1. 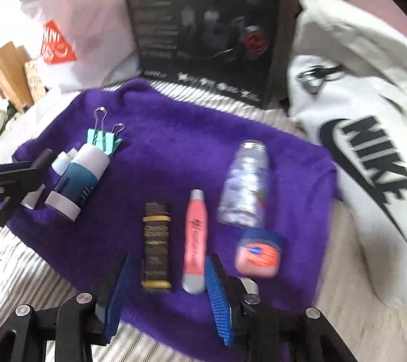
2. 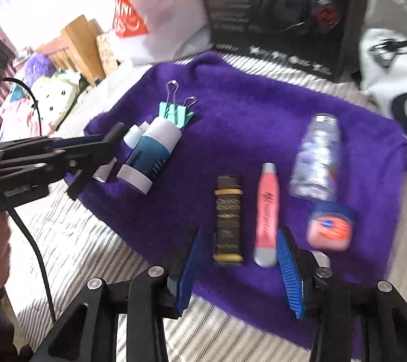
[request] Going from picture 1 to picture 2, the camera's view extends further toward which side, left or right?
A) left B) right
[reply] A
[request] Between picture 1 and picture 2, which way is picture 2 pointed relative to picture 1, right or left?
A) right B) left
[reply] B
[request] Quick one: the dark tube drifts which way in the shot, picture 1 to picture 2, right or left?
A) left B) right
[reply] B
